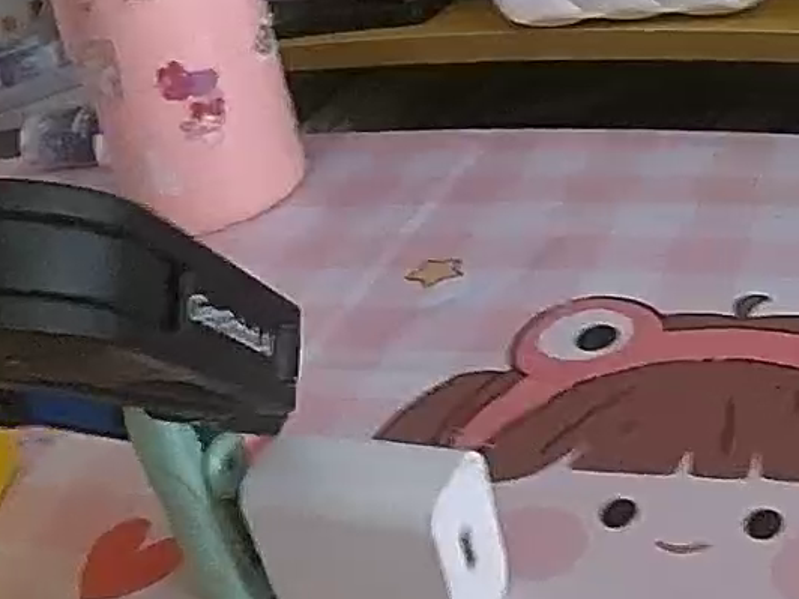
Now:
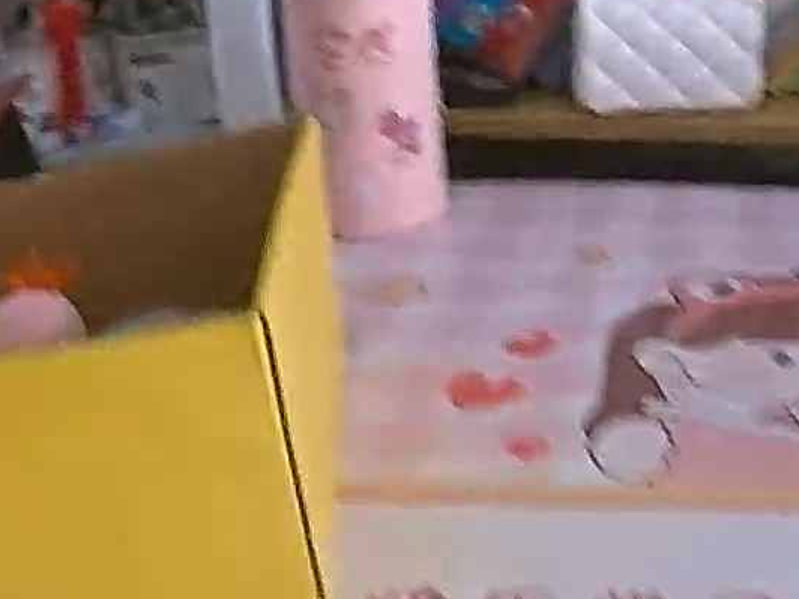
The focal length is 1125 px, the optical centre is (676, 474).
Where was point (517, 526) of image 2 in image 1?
out of view
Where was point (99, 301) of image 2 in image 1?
out of view
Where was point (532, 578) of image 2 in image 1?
out of view
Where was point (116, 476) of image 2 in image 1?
out of view
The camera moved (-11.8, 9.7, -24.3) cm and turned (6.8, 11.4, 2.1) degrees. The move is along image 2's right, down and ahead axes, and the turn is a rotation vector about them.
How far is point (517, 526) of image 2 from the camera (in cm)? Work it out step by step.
In image 1: out of view, so can't triangulate
Estimated depth ≈ 40.6 cm
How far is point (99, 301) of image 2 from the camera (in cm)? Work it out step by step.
In image 1: out of view, so can't triangulate
Estimated depth ≈ 46.2 cm
